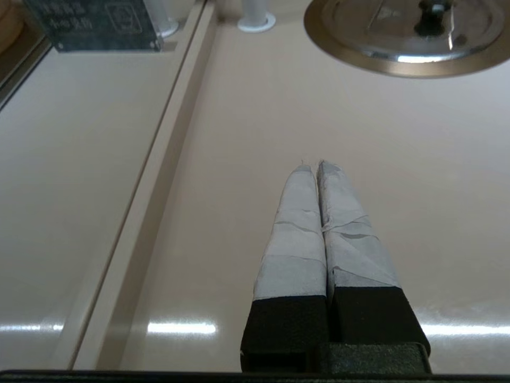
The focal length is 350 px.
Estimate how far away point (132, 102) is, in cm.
40.9
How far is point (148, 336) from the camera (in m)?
0.24
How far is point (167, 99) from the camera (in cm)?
35.5
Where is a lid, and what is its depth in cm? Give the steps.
Location: (385, 26)
Edges: (328, 31), (502, 31)
Size in pixels = 502 - 328 = 174 px
Real size ≈ 22.3 cm
Distance = focal length × real size / size in pixels = 350 × 22.3 / 174 = 44.9 cm
